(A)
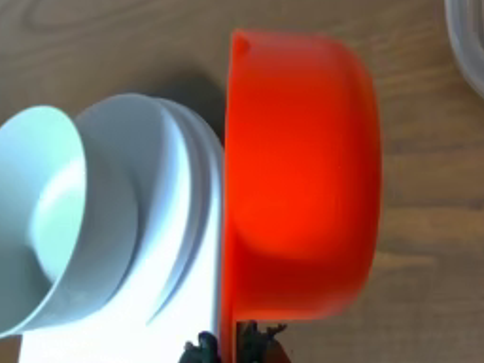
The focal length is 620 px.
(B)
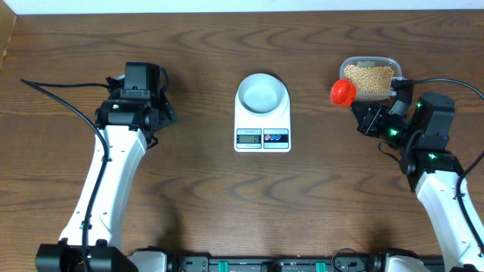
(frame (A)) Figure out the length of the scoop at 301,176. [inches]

1.8 inches

